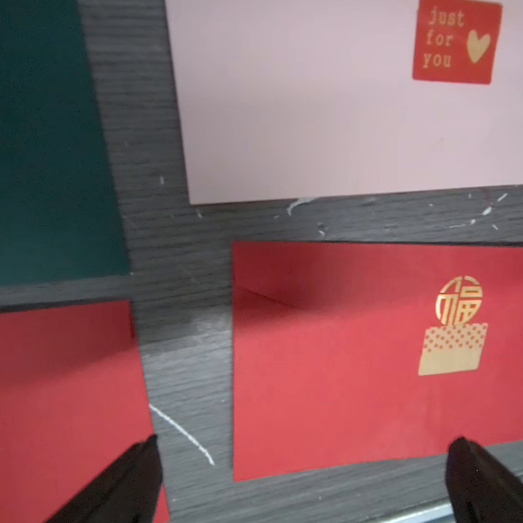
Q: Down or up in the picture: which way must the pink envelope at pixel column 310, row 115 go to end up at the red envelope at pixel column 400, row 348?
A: Down
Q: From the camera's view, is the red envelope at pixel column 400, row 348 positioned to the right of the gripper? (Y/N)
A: Y
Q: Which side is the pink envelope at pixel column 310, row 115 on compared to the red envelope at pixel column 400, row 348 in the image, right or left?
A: Left
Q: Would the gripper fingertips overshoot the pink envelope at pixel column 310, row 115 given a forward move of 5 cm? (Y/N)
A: N
